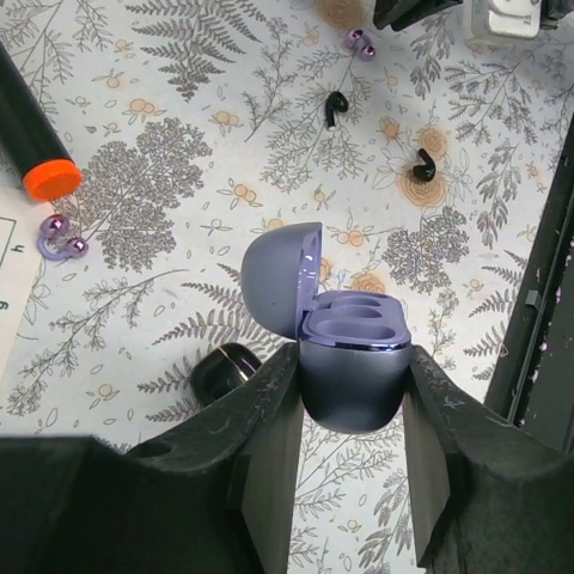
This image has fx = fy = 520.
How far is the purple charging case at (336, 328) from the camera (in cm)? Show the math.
Real size ≈ 5.3 cm
Endpoints: (278, 229), (390, 419)
Apparent size = √((390 − 278)² + (419 − 229)²) = 221 px
Depth = focal length × real size / apparent size = 520 × 5.3 / 221 = 12.5 cm
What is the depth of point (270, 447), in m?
0.095
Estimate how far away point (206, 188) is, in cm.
36.9
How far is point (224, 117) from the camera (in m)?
0.387
